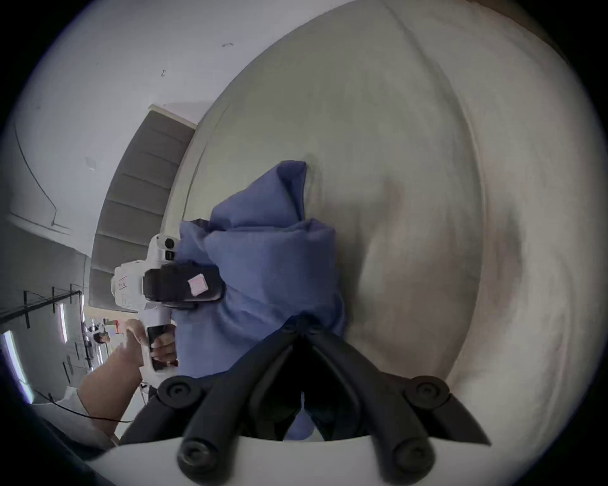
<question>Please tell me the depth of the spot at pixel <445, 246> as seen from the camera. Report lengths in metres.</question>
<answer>0.068</answer>
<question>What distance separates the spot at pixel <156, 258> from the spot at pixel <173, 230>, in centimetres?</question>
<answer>28.3</answer>
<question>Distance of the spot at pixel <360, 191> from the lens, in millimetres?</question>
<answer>102</answer>
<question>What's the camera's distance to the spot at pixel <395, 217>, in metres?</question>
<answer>0.086</answer>
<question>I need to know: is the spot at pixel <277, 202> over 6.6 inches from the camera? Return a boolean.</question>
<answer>false</answer>
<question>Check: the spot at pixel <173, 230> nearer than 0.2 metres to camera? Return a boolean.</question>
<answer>false</answer>
